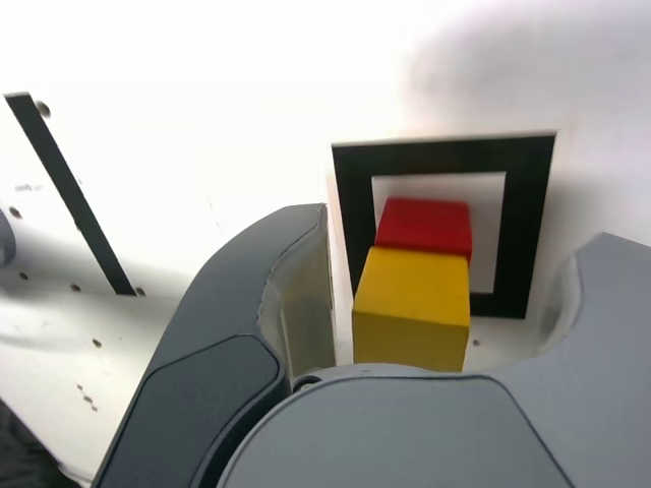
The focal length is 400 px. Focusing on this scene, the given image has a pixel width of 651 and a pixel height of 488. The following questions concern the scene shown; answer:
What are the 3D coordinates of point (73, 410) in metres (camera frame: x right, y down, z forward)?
(-0.287, 0.191, 0.454)

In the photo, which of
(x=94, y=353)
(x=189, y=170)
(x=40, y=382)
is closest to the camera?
(x=189, y=170)

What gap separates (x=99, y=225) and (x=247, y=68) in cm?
16.0

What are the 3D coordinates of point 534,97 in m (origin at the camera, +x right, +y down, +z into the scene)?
(0.085, -0.059, 0.159)

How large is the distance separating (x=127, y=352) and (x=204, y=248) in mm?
165

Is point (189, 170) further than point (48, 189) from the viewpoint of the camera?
No

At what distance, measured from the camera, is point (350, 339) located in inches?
10.40

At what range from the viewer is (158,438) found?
60 mm

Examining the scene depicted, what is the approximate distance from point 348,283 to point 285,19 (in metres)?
0.142

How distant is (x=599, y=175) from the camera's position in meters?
0.168

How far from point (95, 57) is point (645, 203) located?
0.268 m

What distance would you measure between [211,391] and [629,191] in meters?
0.188

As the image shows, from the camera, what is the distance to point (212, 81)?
0.625ft

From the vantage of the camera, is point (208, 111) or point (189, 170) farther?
point (189, 170)

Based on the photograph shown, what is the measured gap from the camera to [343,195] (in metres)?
0.206

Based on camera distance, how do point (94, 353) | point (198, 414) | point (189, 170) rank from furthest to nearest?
point (94, 353) → point (189, 170) → point (198, 414)

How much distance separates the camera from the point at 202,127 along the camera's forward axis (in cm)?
20.6

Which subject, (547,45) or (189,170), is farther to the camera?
(189,170)

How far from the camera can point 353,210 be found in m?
0.210

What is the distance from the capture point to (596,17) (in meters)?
0.140

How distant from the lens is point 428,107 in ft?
0.562

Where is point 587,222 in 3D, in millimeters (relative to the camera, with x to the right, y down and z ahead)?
(122, -10, 180)

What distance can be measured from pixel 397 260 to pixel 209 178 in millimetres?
120
